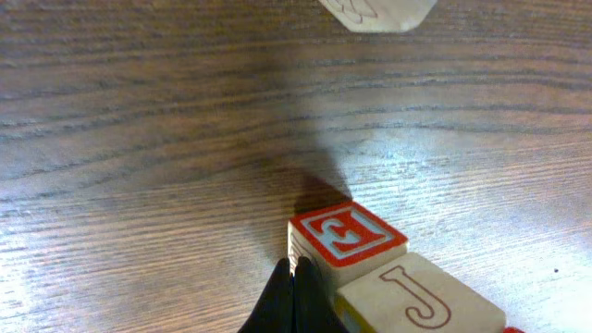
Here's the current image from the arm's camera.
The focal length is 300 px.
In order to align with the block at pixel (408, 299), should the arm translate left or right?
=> Right.
